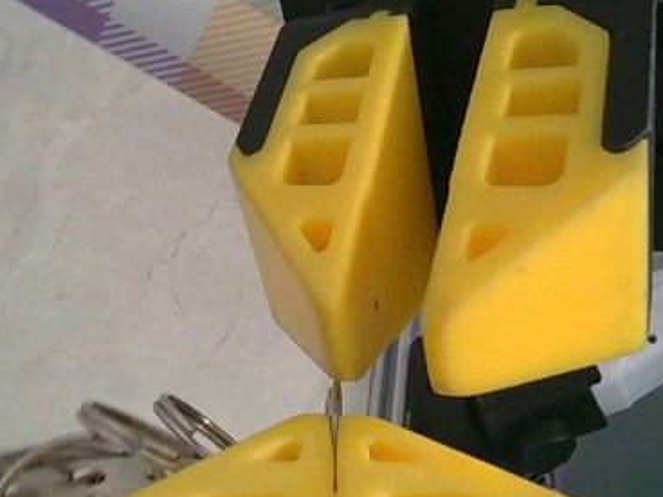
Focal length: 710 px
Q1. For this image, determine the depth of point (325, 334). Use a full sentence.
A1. From the viewpoint of this photo, point (325, 334) is 93 mm away.

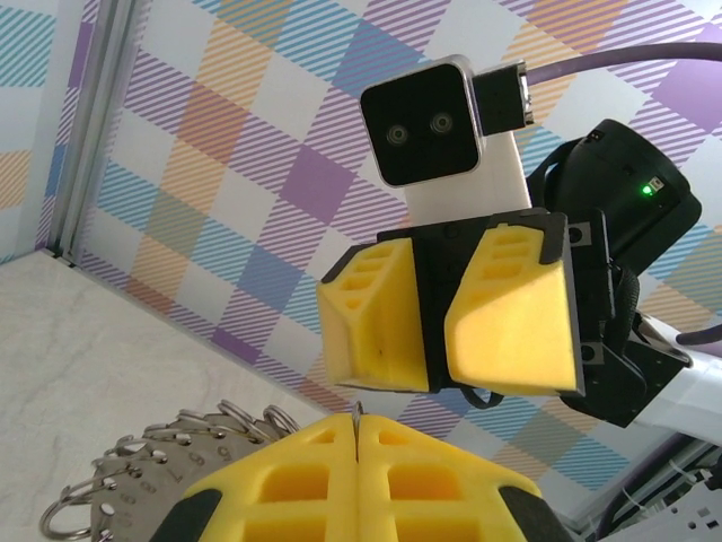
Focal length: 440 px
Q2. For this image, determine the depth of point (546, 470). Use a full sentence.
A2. From the viewpoint of this photo, point (546, 470) is 754 mm away.

